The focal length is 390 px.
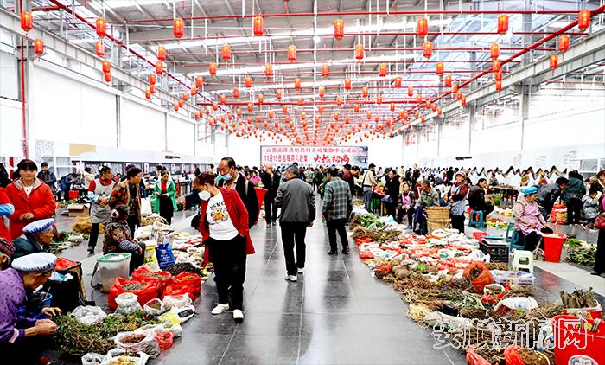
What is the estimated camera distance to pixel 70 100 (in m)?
14.8

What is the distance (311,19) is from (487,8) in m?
6.25

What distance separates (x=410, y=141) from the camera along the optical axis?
36094 mm

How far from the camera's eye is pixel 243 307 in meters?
4.40

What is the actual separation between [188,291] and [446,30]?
1462 centimetres

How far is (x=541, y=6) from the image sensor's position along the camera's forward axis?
43.2 ft

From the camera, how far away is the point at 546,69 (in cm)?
1412

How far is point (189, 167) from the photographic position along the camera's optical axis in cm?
2566

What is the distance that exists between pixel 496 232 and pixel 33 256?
9.83m

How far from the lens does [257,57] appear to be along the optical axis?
1759cm

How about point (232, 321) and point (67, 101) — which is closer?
point (232, 321)

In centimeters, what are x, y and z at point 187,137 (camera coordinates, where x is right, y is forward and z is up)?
(-834, 2820, 331)

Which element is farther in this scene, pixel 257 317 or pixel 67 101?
pixel 67 101

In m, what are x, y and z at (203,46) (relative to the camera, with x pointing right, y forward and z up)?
(-4.19, 16.38, 5.76)

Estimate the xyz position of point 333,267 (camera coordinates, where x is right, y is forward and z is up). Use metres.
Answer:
(0.49, 6.21, -1.37)

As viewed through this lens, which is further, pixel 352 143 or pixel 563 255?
pixel 352 143

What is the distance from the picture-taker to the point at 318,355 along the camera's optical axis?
3.30 m

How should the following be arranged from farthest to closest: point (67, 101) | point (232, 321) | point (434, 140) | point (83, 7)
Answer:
point (434, 140) → point (67, 101) → point (83, 7) → point (232, 321)

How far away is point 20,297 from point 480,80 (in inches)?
840

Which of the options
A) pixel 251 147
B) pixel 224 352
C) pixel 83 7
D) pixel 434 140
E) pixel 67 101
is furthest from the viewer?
pixel 251 147

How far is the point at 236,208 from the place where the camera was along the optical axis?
13.2 ft

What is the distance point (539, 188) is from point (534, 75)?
593cm

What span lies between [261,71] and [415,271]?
1487 centimetres
